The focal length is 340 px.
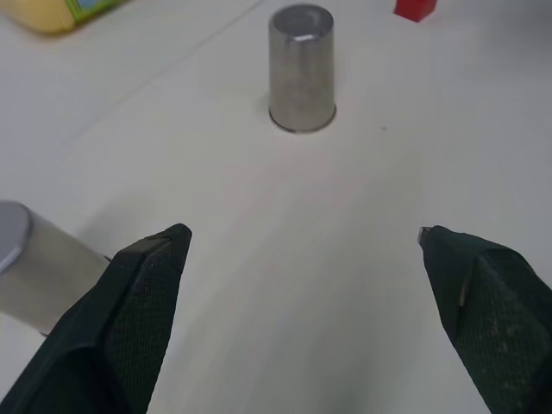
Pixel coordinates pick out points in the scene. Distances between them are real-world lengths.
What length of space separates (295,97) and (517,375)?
0.237m

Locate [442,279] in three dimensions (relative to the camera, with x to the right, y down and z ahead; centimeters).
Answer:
(4.3, 1.8, 8.6)

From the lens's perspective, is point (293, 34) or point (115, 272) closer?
point (115, 272)

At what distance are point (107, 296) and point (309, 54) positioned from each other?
22.6cm

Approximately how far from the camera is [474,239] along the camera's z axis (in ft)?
0.266

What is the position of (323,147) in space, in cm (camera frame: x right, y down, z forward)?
(4.1, -5.2, 29.0)

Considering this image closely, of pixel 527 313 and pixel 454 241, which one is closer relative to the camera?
pixel 527 313

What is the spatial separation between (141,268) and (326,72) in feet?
0.763

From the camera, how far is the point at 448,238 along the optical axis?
0.086m

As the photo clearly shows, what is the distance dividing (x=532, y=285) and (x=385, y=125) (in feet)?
0.831

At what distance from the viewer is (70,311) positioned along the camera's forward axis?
0.063 meters

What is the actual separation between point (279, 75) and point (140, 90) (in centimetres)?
16.7

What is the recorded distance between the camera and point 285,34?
235mm

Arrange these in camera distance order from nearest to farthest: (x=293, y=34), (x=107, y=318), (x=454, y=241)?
1. (x=107, y=318)
2. (x=454, y=241)
3. (x=293, y=34)

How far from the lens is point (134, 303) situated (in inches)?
2.54

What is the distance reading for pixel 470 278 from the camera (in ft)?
0.240

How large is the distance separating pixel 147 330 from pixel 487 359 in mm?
70

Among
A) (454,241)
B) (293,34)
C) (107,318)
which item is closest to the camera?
(107,318)

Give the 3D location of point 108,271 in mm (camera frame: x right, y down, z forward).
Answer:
(-34, 13, 70)

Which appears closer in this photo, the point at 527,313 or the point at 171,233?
the point at 527,313

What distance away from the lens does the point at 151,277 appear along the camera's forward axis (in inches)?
2.87

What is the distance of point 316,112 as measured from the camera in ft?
0.922

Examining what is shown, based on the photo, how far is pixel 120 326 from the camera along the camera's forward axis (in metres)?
0.060
